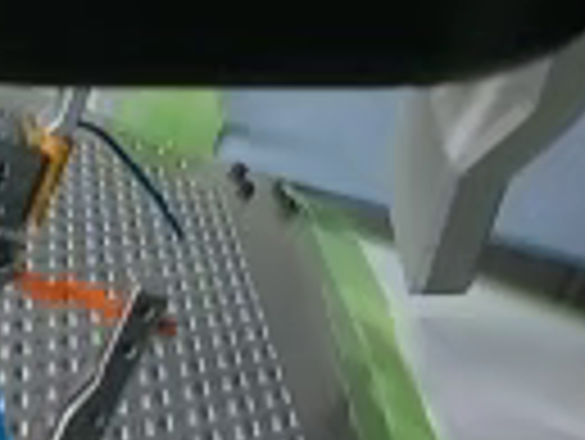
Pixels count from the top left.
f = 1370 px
Which is closer to the camera if you compare the spot at pixel [392, 401] and the spot at pixel [197, 424]?
A) the spot at pixel [392, 401] B) the spot at pixel [197, 424]
B)
How much distance lies between the spot at pixel [197, 424] and the spot at pixel [392, 278], point to point?
A) 52.4 cm B) 92.7 cm C) 29.6 cm
C)
For this image, determine the depth of the spot at pixel [65, 201].
A) 130.1 cm B) 69.5 cm C) 37.1 cm D) 19.8 cm
B)
How far off is the spot at pixel [61, 297] from whoever took this picture?
A) 20.8 cm B) 9.7 cm
A)
From this vantage point, how far off is the spot at pixel [392, 278]?
A) 44.5 cm B) 82.0 cm C) 151.1 cm
B)
I want to know how far the spot at pixel [233, 410] is from the camera.
A) 95.5 cm B) 56.9 cm
B)
